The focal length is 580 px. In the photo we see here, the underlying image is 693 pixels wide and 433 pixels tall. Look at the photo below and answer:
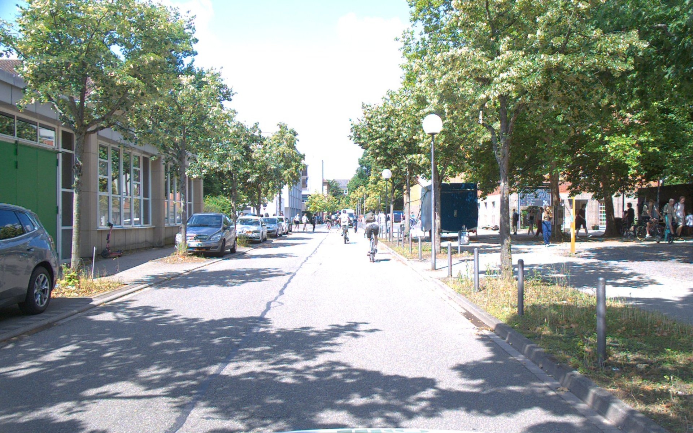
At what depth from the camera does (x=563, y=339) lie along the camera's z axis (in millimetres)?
6836

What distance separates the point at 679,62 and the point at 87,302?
524 inches

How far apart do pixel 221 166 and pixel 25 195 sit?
440 inches

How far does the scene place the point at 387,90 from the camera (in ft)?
102

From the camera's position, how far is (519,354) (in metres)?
6.59

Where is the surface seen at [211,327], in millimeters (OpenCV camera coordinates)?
(-1965, 1520, 8121)

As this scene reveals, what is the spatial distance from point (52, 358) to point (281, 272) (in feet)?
30.6

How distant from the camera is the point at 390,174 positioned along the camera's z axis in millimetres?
33343

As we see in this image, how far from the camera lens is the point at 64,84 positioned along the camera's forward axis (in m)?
10.8

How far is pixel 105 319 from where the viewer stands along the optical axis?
890 centimetres

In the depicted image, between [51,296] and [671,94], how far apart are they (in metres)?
18.8

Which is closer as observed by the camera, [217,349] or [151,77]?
[217,349]

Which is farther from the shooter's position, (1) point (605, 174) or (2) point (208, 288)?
(1) point (605, 174)

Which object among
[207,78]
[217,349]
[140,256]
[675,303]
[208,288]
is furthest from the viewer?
[140,256]

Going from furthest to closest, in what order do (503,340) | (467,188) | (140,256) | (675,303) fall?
1. (467,188)
2. (140,256)
3. (675,303)
4. (503,340)

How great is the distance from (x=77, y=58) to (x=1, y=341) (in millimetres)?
5444

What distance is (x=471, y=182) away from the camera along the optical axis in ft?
121

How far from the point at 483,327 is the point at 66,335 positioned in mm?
5637

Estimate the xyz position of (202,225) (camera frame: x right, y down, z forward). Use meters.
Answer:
(-5.69, 0.46, 22.21)

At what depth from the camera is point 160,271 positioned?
16819 mm

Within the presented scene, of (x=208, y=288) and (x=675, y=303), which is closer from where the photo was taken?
(x=675, y=303)

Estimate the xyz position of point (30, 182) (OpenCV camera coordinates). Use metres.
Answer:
(-9.13, -0.84, 16.55)

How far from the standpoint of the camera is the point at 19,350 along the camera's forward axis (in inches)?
274
